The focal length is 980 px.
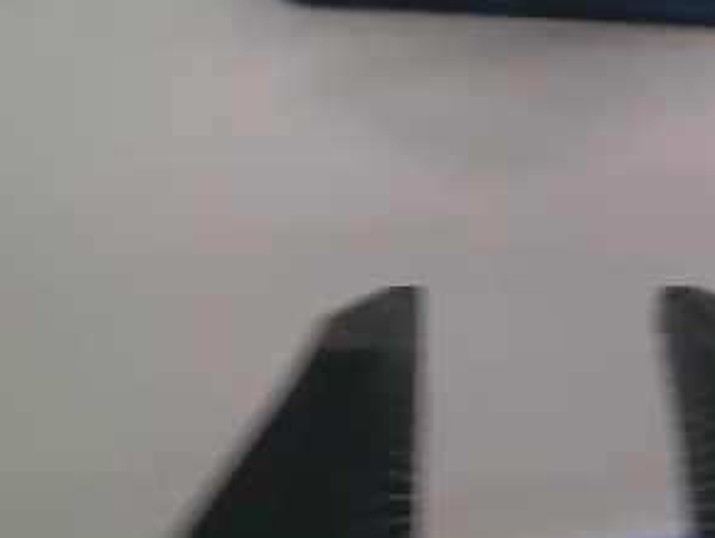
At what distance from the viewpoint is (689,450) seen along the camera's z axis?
0.275 feet

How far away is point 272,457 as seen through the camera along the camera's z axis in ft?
0.231

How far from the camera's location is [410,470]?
7.7 centimetres

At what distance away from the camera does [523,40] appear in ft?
0.833

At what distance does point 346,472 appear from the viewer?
0.069 m

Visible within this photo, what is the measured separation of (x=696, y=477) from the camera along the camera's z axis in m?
0.082

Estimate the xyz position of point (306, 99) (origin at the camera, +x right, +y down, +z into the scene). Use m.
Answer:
(-0.012, -0.041, 0.236)

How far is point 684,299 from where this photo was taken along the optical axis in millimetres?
91

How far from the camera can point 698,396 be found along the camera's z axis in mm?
82

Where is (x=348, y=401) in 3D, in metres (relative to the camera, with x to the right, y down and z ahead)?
(-0.001, 0.010, 0.075)

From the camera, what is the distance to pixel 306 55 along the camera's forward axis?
0.797 ft

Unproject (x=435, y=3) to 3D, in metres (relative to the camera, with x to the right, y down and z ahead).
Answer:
(0.020, -0.068, 0.248)
